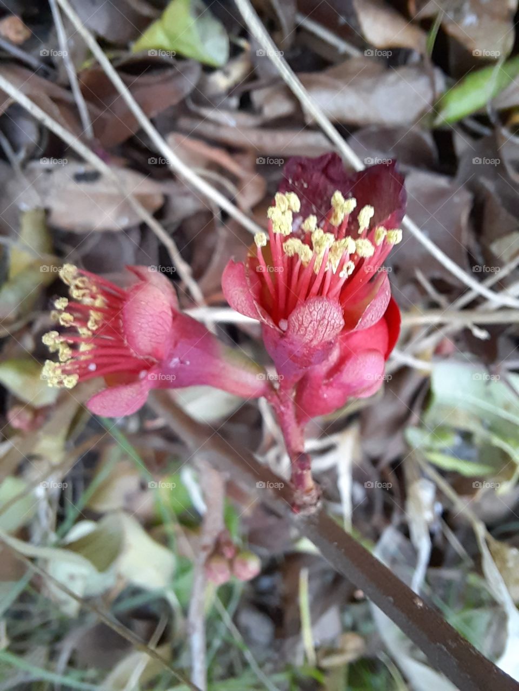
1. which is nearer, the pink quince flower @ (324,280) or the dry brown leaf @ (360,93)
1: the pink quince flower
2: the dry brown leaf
1
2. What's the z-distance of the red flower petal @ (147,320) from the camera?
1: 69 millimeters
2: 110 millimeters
2
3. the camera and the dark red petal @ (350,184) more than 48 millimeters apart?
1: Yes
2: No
1
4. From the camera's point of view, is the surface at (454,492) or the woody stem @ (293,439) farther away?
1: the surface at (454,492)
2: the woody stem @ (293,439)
1
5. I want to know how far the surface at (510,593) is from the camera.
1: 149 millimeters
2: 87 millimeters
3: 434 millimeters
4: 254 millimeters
1
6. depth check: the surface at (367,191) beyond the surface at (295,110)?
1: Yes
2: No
2
